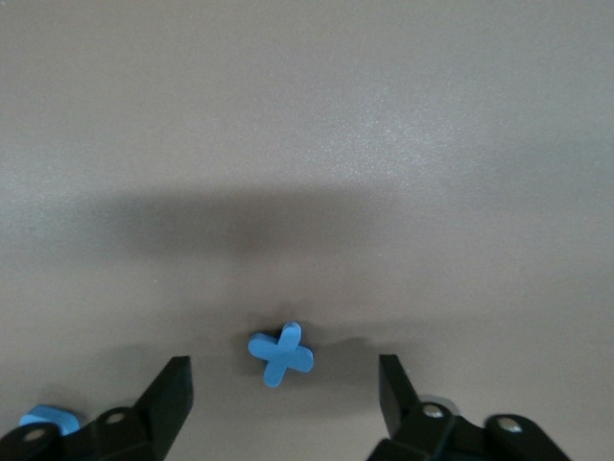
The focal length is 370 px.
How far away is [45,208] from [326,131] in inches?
5.04

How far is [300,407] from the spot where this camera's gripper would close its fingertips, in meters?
0.026

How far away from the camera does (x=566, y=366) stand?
0.171 m

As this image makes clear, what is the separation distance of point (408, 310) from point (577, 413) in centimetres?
9.6

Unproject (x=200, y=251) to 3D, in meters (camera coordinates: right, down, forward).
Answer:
(-0.048, 0.008, 0.165)

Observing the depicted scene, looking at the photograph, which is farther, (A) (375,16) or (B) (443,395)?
(B) (443,395)

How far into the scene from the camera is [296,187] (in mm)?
161

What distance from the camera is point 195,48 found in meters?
0.154

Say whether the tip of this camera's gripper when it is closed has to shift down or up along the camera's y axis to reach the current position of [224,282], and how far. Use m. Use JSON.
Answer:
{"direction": "up", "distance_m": 0.037}

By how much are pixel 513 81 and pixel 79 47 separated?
7.20 inches

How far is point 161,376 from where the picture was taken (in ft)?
0.438

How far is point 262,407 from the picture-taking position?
0.174 metres

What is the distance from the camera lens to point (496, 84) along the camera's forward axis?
155mm

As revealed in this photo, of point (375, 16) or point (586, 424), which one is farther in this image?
point (586, 424)

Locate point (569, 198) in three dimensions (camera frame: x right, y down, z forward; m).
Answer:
(0.114, -0.015, 0.161)

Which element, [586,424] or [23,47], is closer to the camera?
[23,47]

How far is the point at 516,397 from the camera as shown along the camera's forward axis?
0.567ft

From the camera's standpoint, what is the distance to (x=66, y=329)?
0.554ft

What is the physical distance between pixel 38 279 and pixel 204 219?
81mm

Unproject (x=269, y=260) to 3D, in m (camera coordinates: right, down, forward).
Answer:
(-0.018, 0.013, 0.165)

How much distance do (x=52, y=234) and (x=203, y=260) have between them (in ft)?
0.224

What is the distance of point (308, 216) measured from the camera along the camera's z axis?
163 mm

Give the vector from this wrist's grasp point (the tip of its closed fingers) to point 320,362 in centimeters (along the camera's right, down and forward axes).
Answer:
(1.6, 0.0, 0.7)

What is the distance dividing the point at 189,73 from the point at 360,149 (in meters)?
0.079

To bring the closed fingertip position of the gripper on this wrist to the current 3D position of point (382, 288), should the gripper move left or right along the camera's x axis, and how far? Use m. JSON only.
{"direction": "right", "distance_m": 0.044}
